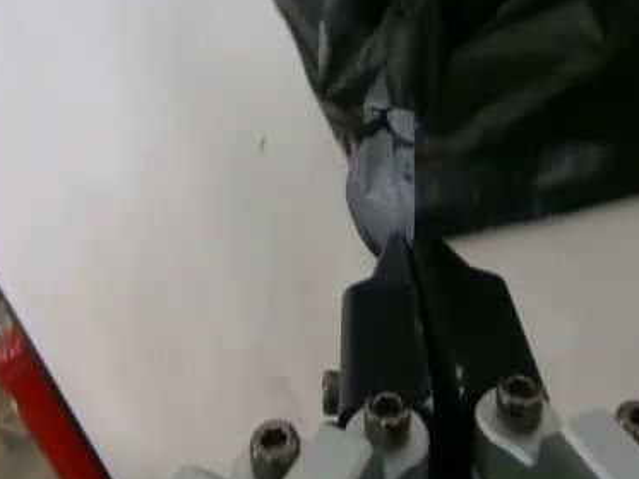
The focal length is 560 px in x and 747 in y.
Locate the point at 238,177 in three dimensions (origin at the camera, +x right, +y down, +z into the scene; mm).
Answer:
(-71, -41, 497)

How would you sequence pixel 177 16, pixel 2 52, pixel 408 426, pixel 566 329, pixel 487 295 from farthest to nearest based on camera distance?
pixel 2 52, pixel 177 16, pixel 566 329, pixel 487 295, pixel 408 426

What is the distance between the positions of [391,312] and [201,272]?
480mm

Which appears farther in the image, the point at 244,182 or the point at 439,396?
the point at 244,182

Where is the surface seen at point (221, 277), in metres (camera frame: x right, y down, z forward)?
(-0.097, 0.029, 0.560)

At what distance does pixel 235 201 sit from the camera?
511 mm

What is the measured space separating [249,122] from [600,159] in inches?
10.64

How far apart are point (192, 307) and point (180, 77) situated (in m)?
0.193

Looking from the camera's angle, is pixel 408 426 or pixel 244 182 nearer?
pixel 408 426

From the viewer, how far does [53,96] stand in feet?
1.927

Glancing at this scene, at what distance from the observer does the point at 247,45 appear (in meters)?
0.442

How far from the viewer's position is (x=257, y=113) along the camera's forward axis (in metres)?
0.461

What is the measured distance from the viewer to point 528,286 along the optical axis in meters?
0.391

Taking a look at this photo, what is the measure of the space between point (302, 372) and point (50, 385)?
49.8 cm

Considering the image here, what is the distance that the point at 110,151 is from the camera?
0.574m

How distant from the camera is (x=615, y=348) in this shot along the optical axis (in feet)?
1.224

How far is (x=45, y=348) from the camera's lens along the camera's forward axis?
81.4cm

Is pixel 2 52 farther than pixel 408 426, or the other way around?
pixel 2 52

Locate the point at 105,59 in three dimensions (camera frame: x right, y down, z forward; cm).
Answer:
(-19.7, -12.5, 52.9)

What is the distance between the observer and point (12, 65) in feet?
1.976

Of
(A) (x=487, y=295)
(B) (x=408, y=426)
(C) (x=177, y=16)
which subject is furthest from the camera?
(C) (x=177, y=16)

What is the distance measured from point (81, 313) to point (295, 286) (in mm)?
355

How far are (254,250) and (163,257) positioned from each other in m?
0.125
